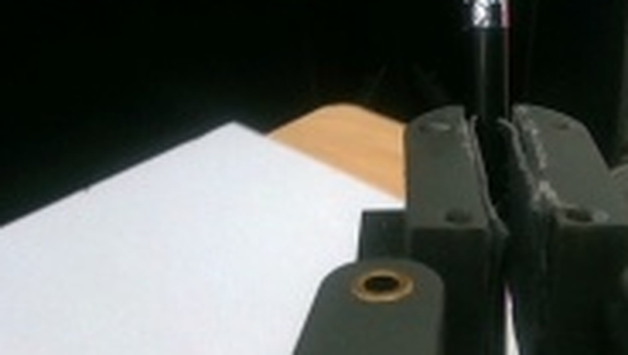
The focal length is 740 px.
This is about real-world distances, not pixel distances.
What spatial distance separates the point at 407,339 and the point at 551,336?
0.023 meters

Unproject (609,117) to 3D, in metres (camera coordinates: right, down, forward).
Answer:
(0.630, -0.128, 1.513)

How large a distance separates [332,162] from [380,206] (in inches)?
4.11

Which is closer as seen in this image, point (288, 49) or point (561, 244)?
point (561, 244)

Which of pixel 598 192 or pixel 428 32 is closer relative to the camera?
pixel 598 192

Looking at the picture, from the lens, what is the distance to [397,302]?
0.234 feet

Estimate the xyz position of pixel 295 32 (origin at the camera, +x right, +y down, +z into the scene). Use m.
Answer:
(-0.029, -0.267, 1.399)

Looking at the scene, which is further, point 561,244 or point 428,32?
point 428,32

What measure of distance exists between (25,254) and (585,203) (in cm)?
45.5

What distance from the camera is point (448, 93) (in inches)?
61.48

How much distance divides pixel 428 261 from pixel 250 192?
431 millimetres

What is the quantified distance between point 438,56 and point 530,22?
21.6 cm

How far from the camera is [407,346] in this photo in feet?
0.213

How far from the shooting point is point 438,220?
0.082 metres

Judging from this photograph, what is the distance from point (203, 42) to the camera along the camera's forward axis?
49.93 inches

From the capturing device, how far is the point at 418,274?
0.248 feet

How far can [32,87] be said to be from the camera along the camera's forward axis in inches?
43.02

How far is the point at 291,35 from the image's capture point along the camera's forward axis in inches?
55.06

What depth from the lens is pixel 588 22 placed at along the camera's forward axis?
1.421 m

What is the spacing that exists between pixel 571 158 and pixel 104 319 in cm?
36.9

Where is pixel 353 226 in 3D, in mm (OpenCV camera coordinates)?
(26, 31, 459)
